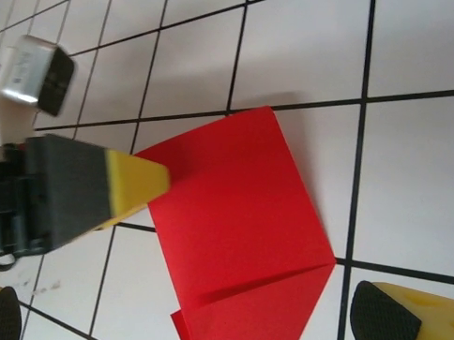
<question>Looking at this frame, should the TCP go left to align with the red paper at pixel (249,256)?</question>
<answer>no</answer>
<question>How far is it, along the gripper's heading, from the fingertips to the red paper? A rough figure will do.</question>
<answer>11 centimetres</answer>
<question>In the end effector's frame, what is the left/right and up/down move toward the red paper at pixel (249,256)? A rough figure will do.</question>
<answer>4 centimetres to the right and 8 centimetres down</answer>
